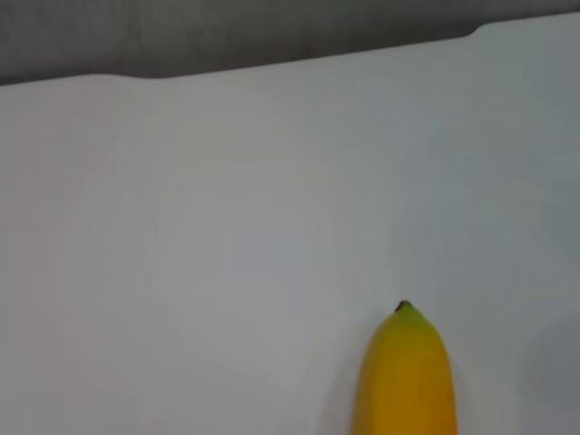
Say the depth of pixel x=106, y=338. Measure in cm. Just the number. 29.2
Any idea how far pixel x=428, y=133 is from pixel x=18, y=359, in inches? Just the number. 10.9
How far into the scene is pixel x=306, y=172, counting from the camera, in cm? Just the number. 34.8
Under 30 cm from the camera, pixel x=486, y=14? no
